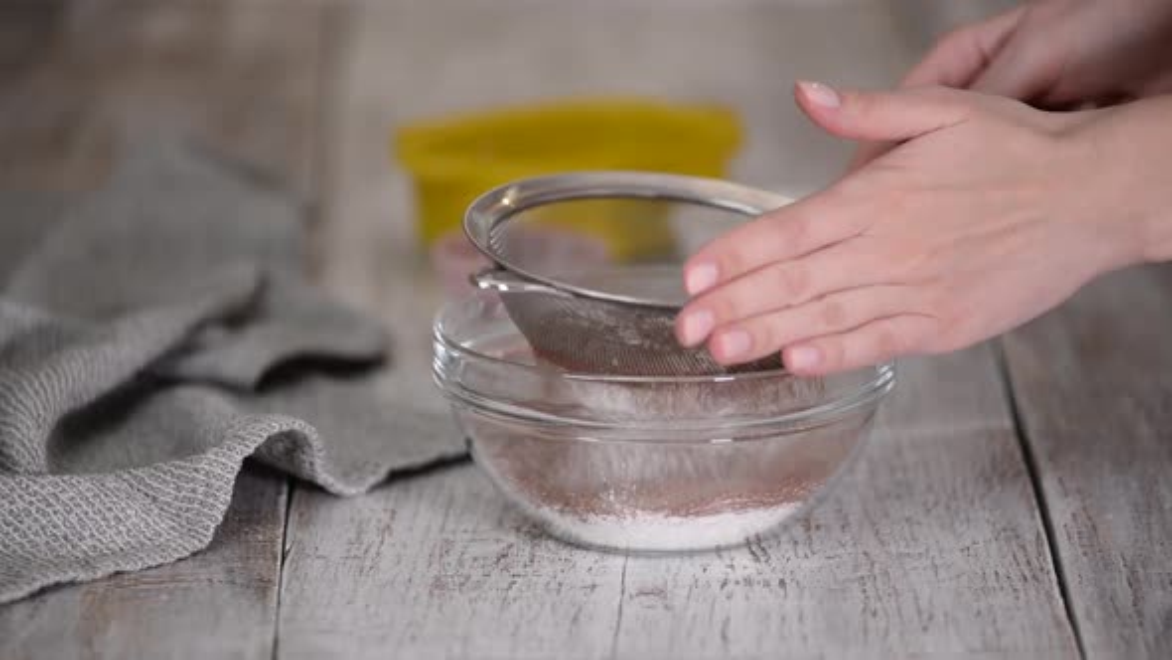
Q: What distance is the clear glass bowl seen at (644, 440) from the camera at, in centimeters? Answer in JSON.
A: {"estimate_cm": 99.4}
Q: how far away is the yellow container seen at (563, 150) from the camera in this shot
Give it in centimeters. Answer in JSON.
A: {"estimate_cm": 151.3}
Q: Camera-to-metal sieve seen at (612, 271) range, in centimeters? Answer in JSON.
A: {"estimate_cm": 113.8}
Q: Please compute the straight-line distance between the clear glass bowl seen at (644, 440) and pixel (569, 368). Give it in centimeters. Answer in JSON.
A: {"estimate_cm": 4.0}
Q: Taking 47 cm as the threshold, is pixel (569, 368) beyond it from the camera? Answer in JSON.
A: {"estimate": true}
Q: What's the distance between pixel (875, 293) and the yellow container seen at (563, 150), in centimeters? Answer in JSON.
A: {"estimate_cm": 58.1}
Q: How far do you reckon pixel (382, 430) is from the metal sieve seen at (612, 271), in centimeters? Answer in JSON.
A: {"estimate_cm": 11.5}
